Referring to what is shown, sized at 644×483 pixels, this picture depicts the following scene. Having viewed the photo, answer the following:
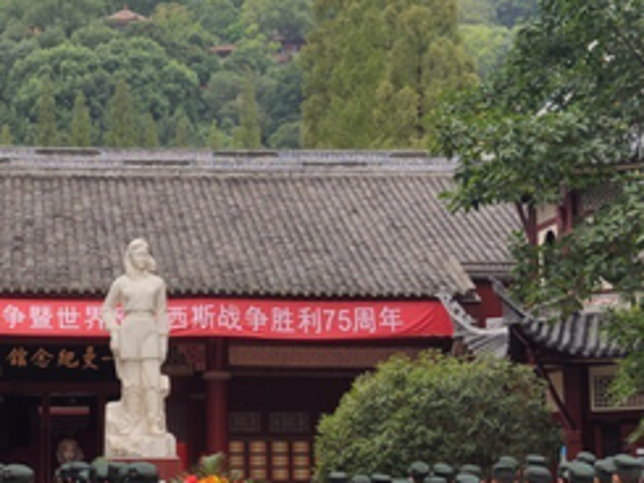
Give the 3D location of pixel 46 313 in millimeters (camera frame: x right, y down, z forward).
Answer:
(-4637, 1215, 23654)

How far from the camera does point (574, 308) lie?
14.4 metres

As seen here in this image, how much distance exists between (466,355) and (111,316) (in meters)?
9.57

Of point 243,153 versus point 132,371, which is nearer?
point 132,371

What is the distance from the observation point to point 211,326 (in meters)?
24.4

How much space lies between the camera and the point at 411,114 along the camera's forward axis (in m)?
36.6

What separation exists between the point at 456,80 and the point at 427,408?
61.4 feet

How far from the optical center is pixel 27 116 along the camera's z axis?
6175 centimetres

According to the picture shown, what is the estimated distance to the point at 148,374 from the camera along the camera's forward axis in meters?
16.3

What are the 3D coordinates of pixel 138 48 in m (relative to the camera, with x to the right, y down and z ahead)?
(-8.76, -9.17, 67.61)

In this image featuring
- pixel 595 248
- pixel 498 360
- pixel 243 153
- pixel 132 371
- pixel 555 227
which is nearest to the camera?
pixel 595 248

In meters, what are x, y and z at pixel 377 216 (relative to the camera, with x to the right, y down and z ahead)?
(1.05, -0.49, 28.87)

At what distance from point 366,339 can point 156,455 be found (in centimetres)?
986

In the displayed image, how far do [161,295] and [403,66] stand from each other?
22.1 meters

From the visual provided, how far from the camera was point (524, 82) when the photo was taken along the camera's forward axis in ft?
53.1

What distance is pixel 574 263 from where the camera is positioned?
46.3 ft

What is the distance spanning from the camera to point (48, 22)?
75273 millimetres

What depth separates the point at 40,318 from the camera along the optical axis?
77.5 ft

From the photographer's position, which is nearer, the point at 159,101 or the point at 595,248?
the point at 595,248

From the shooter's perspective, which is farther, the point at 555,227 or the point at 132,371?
the point at 555,227

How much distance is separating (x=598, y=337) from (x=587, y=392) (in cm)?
128

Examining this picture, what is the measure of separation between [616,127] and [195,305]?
11.7 metres

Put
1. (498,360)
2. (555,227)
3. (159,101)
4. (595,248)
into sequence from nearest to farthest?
(595,248), (498,360), (555,227), (159,101)
